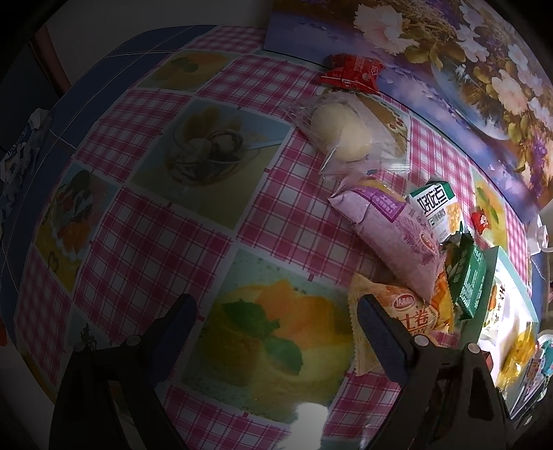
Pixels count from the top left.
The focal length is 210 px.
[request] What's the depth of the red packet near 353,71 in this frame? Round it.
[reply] 7 in
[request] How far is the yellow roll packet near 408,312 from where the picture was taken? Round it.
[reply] 4 in
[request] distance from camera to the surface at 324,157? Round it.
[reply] 7 in
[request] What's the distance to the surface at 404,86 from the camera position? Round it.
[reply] 8 in
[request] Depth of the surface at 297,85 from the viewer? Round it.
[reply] 8 in
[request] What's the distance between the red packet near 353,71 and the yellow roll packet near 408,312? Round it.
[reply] 9 in
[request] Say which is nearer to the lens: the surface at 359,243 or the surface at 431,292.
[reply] the surface at 431,292
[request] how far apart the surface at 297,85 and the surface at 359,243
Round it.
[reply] 8 in
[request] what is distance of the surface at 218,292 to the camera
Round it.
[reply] 6 in
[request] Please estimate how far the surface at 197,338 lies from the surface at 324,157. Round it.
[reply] 7 in
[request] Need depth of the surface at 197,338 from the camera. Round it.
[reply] 5 in
